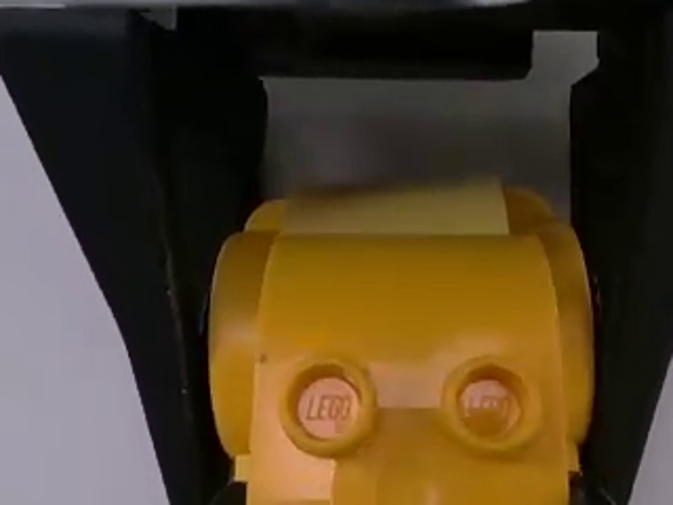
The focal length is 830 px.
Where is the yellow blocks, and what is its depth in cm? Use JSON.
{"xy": [409, 447], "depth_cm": 8.5}
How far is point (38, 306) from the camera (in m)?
0.152
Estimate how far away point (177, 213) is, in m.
0.106
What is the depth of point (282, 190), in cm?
15.8
